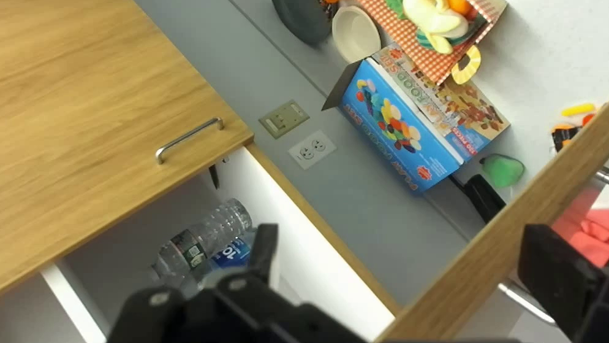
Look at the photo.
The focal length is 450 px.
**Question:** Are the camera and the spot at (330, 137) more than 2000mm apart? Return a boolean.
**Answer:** false

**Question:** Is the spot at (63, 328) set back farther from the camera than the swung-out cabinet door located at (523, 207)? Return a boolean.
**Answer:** true

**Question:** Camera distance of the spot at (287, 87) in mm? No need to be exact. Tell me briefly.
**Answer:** Maybe 1179mm.

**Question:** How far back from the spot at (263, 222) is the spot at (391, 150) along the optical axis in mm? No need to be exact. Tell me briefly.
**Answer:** 212mm farther.

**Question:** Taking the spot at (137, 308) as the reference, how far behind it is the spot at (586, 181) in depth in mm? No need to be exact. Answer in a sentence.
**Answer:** The spot at (586, 181) is farther by 213mm.

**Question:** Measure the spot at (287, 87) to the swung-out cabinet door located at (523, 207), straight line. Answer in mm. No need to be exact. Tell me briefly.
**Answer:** Approximately 933mm.

